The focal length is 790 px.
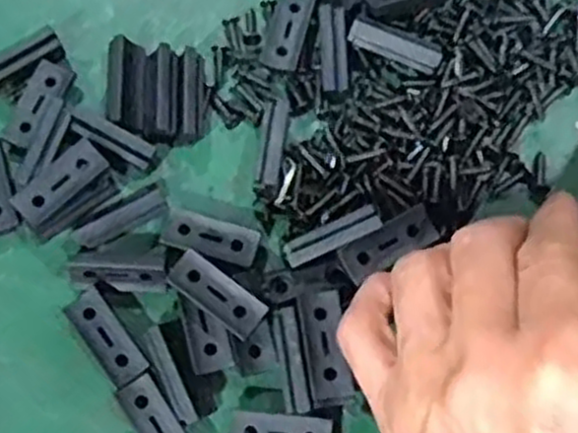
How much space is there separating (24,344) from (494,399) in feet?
0.535

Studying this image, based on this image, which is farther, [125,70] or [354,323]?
[125,70]

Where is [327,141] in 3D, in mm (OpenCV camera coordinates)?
(14, -28, 292)

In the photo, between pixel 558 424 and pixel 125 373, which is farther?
pixel 125 373

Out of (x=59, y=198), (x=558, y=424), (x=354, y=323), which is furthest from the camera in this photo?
(x=59, y=198)

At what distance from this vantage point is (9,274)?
28.2 centimetres

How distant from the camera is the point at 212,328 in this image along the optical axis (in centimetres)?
27.4

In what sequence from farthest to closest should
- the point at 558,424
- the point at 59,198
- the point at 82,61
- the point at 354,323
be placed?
the point at 82,61 → the point at 59,198 → the point at 354,323 → the point at 558,424

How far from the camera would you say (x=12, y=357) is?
27.6 cm

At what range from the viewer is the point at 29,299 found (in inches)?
11.02

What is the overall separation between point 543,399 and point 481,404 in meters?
0.016

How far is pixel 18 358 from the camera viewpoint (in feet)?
0.905

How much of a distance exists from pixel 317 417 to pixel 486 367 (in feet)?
0.258

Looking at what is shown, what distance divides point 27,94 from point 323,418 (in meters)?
0.162

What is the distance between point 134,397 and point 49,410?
0.104 feet

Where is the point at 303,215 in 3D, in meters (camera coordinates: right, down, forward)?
(0.005, 0.000, 0.285)

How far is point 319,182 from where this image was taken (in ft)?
0.945

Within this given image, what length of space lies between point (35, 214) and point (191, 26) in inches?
3.81

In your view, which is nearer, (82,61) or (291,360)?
(291,360)

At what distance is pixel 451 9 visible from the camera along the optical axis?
308 mm

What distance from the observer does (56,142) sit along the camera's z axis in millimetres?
283

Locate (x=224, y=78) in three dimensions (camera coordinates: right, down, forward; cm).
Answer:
(-2.5, -5.3, 30.2)

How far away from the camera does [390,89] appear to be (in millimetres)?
303
